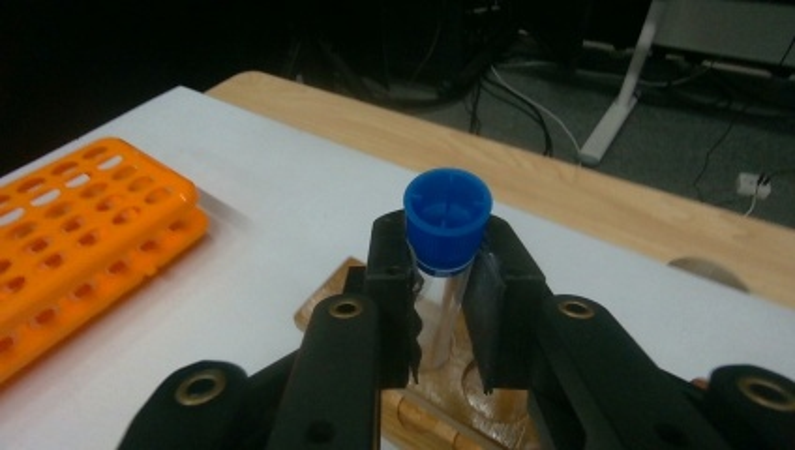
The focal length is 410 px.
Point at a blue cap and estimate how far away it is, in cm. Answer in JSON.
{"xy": [449, 195], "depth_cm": 8.2}
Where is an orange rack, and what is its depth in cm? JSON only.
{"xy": [100, 214], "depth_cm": 25.8}
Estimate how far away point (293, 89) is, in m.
0.50
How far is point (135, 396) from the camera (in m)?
0.22
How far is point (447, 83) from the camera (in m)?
1.55
